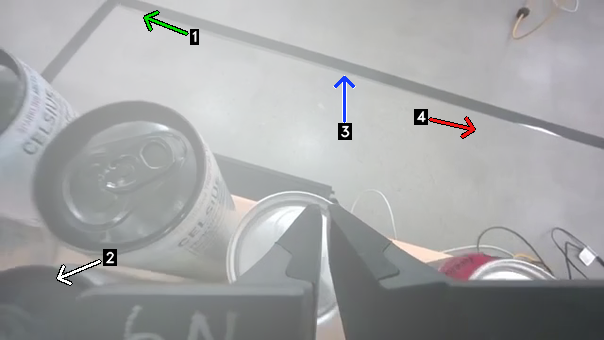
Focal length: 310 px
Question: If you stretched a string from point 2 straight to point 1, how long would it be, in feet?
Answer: 6.1 feet.

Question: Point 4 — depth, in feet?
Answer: 4.9 feet.

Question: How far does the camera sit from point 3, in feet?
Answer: 5.1 feet.

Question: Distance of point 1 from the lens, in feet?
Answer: 5.2 feet.

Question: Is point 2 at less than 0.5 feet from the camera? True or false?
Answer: True.

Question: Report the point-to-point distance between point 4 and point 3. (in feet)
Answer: 2.2 feet.

